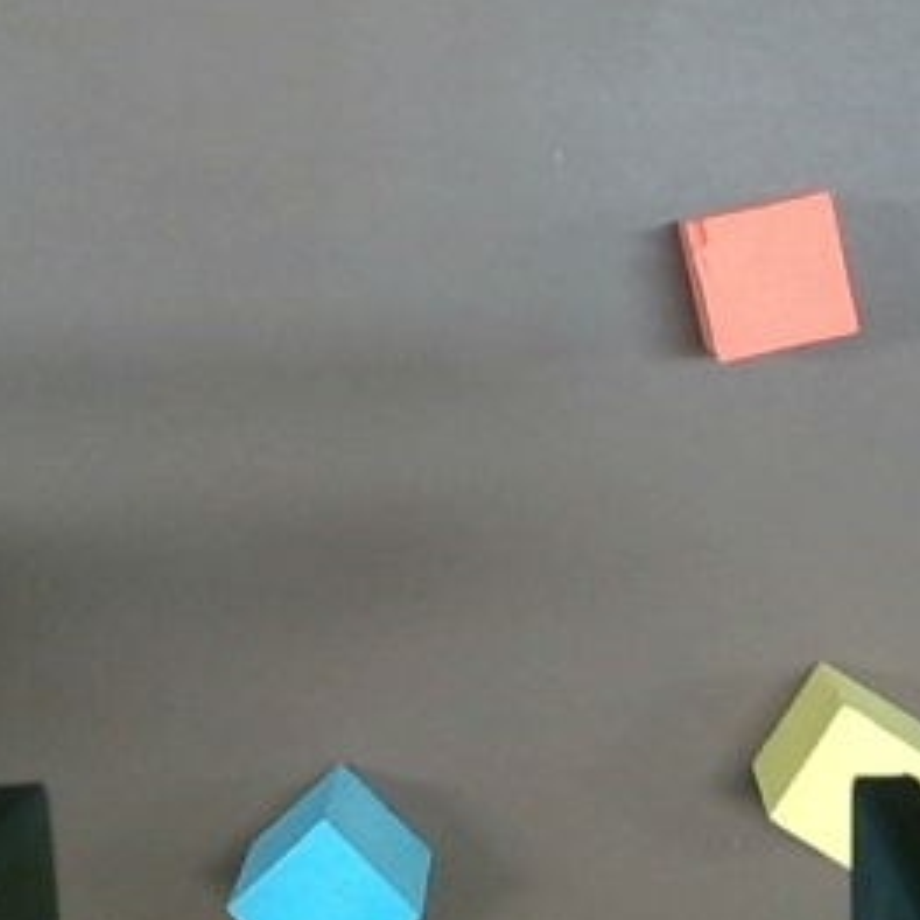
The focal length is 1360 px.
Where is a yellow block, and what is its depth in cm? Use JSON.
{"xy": [837, 732], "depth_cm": 56.8}
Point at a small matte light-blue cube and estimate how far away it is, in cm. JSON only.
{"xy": [334, 890], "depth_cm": 57.4}
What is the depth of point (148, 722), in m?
0.632
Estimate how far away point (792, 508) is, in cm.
62.1
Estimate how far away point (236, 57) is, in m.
0.612
